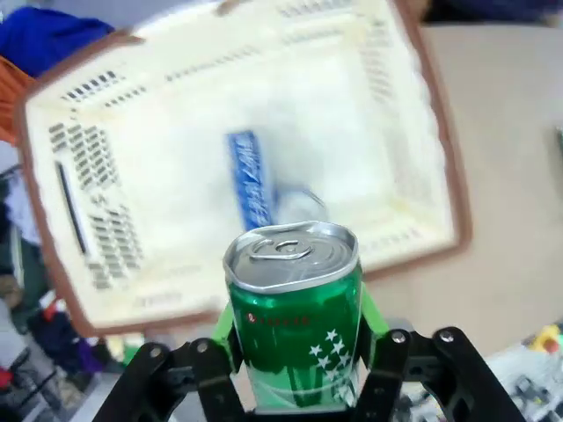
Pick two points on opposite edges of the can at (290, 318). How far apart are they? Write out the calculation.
Actual size ≈ 4.6 cm
Edges: (235, 326), (360, 310)
Size in the image = √((360 − 235)² + (326 − 310)²) = 126 px
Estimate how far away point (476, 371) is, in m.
0.078
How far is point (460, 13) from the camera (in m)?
0.390
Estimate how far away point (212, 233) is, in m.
0.448
